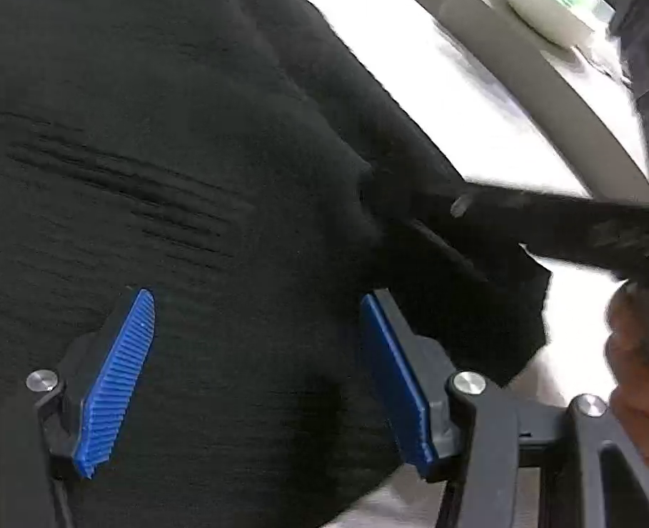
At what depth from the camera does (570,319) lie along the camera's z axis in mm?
251

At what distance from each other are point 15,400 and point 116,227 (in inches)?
3.81

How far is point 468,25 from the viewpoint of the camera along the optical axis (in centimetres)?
41.7

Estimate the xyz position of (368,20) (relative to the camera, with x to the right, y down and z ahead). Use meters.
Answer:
(0.049, -0.230, 0.376)

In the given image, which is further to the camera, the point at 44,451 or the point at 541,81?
the point at 541,81

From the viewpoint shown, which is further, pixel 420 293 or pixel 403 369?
pixel 420 293

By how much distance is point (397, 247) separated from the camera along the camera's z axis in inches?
7.13

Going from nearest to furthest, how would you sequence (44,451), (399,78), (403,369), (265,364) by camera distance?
(44,451) < (403,369) < (265,364) < (399,78)

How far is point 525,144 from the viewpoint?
1.165 ft

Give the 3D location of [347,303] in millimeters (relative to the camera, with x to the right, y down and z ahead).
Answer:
(9, 15, 169)

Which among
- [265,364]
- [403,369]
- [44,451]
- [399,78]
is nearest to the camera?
[44,451]

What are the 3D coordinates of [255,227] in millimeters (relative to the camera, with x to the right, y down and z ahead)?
(-27, -14, 170)

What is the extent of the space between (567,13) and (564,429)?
1.501 ft

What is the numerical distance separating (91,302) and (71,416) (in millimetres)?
75

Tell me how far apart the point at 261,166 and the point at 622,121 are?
420 mm

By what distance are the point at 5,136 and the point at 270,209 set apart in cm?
11.8

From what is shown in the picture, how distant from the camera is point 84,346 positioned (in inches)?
3.43

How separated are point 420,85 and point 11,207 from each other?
31.5 cm

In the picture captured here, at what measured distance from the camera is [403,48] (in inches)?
14.45

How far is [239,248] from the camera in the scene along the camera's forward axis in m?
0.165

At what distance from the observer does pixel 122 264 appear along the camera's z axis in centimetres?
14.5

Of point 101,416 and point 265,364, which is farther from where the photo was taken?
point 265,364

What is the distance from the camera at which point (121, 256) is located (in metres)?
0.147
